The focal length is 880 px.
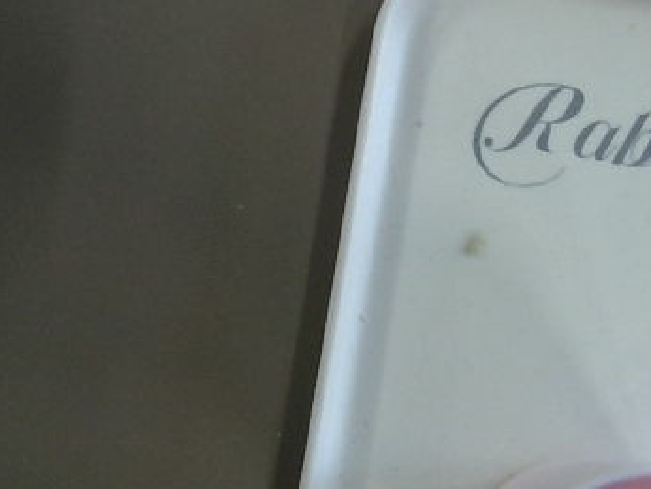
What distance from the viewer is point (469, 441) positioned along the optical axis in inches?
8.49

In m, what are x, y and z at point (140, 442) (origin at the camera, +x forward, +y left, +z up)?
(0.215, 0.044, -0.047)

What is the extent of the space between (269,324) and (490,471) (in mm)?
65

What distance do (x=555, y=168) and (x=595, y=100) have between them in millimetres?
20

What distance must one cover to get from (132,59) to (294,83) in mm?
40

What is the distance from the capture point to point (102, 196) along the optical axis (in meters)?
0.22

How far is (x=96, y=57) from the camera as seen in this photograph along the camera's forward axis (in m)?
0.22

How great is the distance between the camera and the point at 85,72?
0.708 feet

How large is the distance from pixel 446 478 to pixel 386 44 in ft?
0.35

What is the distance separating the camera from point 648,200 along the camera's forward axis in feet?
0.71

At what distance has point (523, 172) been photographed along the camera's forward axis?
0.22 meters

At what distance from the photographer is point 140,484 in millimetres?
215

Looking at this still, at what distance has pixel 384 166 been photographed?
214 mm

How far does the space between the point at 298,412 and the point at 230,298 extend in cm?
3.2

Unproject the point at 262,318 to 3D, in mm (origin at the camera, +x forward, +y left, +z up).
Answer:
(216, 15, -18)

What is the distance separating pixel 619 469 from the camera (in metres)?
0.21

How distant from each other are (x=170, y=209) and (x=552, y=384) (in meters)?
0.10

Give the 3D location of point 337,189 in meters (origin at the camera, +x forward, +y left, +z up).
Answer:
(0.216, -0.003, 0.014)
